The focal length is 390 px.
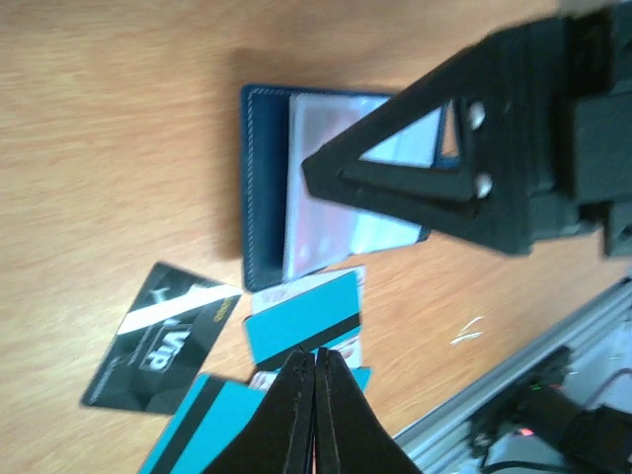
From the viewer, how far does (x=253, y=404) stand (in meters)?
0.255

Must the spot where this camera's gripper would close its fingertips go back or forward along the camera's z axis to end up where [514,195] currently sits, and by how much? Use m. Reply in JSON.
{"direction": "forward", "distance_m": 0.018}

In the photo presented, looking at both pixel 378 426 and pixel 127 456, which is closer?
pixel 378 426

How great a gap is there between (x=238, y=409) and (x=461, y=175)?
0.205 m

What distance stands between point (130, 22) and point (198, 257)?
0.366 feet

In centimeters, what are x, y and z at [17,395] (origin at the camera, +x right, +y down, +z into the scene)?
(-13.8, 7.5, 17.9)

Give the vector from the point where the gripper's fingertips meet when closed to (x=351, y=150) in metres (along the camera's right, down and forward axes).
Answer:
(0.013, -0.063, 0.040)

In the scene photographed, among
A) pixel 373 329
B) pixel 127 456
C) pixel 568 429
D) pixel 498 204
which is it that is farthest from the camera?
pixel 568 429

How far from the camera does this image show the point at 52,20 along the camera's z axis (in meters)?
0.145

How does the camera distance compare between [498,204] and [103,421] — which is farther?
[103,421]

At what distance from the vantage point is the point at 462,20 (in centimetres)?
25.2

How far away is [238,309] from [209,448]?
9.8 cm

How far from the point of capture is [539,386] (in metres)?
0.468

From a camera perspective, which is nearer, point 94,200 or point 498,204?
point 498,204

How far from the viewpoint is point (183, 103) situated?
178 millimetres

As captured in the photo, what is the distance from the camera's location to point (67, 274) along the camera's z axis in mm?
174

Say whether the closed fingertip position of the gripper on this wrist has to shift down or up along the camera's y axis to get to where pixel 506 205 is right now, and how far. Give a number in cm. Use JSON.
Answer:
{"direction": "up", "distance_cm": 4.2}

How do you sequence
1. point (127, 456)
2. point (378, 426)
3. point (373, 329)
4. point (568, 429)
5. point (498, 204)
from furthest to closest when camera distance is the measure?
point (568, 429)
point (373, 329)
point (127, 456)
point (498, 204)
point (378, 426)

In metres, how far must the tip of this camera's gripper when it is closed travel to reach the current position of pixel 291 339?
0.167

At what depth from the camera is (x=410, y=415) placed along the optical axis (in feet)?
1.217

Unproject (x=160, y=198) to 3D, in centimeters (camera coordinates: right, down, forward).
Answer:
(-7.4, -1.7, 18.6)

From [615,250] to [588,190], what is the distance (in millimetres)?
18

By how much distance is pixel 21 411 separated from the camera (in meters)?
0.182

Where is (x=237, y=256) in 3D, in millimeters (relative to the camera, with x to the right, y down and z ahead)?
(-42, 12, 218)

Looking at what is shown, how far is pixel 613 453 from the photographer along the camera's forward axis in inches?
14.71

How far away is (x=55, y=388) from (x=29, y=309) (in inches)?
1.78

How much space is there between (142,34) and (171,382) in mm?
180
